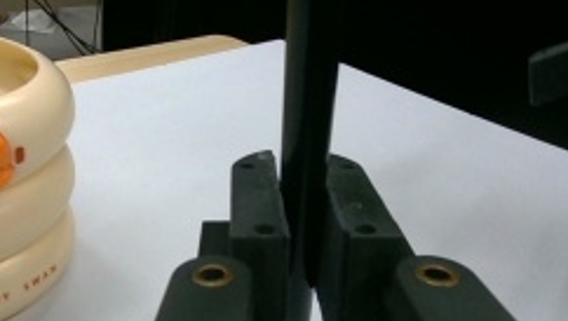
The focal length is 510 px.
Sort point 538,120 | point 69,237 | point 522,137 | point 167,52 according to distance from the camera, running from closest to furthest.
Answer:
point 69,237 → point 522,137 → point 167,52 → point 538,120

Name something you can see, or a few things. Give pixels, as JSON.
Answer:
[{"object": "stick", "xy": [306, 101]}]

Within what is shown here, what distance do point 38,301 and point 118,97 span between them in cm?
23.1

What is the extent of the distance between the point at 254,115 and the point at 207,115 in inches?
1.64

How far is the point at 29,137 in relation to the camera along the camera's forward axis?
17.3 cm

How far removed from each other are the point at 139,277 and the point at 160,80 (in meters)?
0.26

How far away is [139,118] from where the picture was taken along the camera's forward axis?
39.3cm

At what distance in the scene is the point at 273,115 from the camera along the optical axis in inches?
17.45

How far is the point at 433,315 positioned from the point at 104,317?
0.19 m

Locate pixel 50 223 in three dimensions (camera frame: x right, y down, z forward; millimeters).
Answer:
(-97, 26, 205)

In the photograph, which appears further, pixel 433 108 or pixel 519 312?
pixel 433 108

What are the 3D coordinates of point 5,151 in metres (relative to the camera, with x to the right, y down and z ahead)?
(-0.093, -0.003, 0.164)

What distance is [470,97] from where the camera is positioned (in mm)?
966

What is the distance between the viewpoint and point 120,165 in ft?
1.08

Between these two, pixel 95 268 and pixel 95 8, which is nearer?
pixel 95 268

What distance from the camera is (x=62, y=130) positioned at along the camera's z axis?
0.19 meters

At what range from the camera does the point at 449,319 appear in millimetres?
62

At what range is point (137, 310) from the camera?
0.750ft
